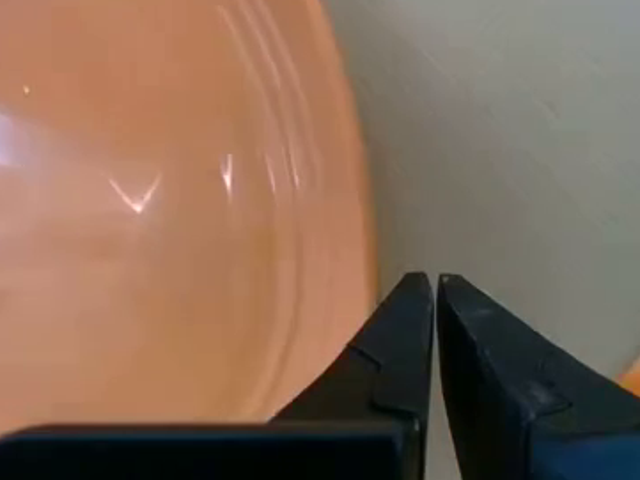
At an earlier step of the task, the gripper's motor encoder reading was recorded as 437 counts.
- In terms of distance from the camera, does the surface at column 557, row 34 exceed the plate located at column 75, row 158? Return a boolean.
- False
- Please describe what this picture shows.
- The picture shows a close view from above of a glossy orange dish with a rounded rim on a pale grey surface, with the dark jaws of a gripper at the bottom.
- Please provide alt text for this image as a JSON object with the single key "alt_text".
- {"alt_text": "A robot gripper's dark jaws beside the rim of a glossy orange dish on a pale grey surface."}
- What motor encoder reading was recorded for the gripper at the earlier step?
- 437 counts
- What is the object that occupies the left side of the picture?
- It is a shiny orange dish that resembles a plate.
